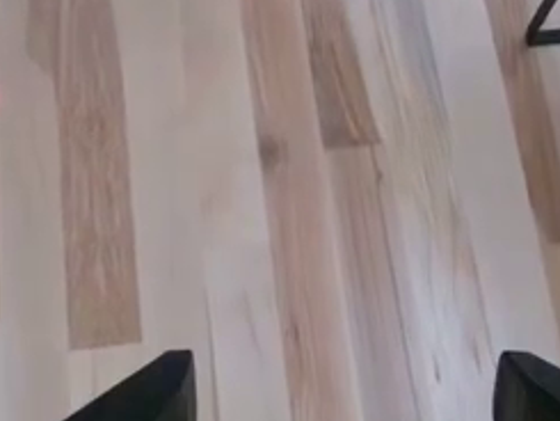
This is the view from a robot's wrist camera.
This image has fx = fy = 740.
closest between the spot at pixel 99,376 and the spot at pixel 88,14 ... spot at pixel 99,376
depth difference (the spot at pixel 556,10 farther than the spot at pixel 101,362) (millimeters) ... 84
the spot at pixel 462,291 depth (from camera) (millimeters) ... 476
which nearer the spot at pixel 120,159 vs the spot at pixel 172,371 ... spot at pixel 172,371
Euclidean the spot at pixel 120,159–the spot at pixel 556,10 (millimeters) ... 331
